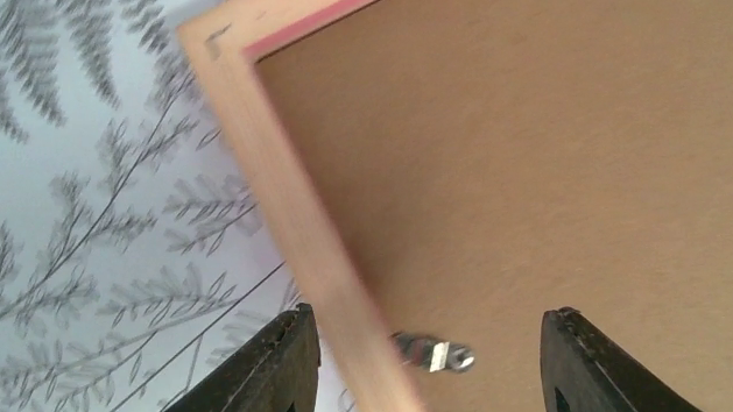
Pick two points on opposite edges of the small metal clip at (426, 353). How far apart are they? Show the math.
Real size ≈ 2.1 cm
Opposite edges: (399, 350), (473, 359)
Apparent size = sqrt((473 - 399)^2 + (359 - 350)^2) = 75 px
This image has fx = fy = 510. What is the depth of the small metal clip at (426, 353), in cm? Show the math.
Depth = focal length * real size / apparent size = 510 * 2.1 / 75 = 14.3 cm
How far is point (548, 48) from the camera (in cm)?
15.1
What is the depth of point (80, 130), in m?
0.156
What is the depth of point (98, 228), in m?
0.153
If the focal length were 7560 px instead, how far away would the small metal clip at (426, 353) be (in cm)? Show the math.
Depth = focal length * real size / apparent size = 7560 * 2.1 / 75 = 211.7 cm
